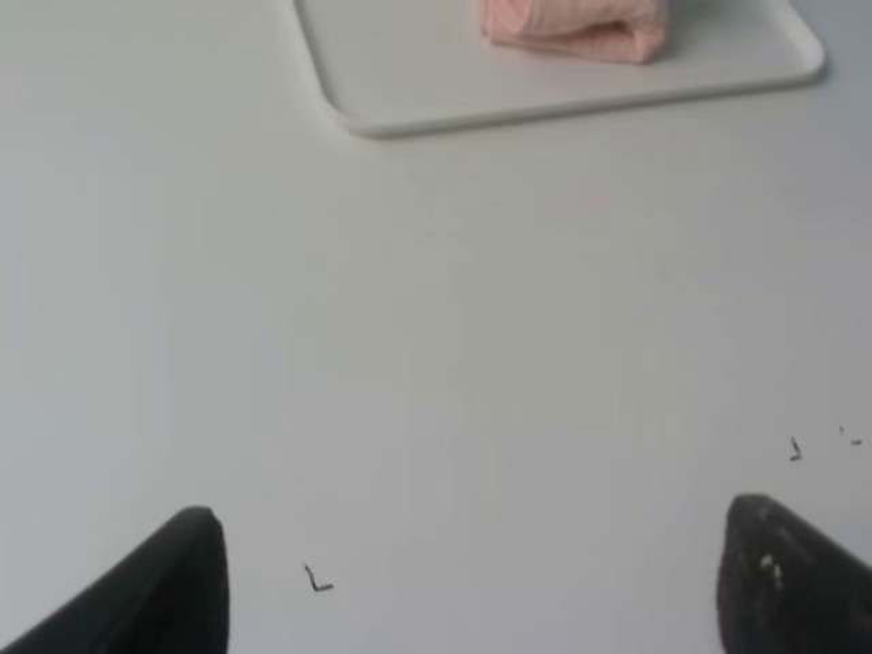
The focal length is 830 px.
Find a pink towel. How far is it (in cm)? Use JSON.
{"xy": [574, 23], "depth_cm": 57.0}
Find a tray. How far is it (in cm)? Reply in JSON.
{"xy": [410, 83], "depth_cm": 56.4}
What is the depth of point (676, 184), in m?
0.55
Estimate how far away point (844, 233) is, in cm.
54.3
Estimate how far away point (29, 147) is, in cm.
48.2
